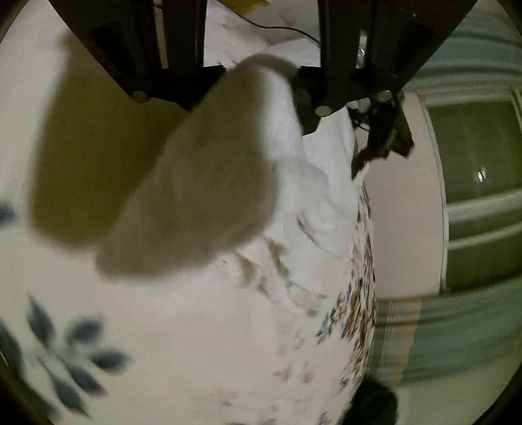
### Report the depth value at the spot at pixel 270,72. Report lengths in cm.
7.0cm

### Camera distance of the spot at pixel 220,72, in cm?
6.9cm

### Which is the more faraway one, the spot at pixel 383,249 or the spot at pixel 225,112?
the spot at pixel 383,249

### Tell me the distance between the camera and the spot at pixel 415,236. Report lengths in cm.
96.4cm

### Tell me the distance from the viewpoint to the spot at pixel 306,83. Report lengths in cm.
7.0cm

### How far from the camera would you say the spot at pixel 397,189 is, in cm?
99.6cm

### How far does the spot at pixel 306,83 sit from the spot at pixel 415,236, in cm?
129.4cm

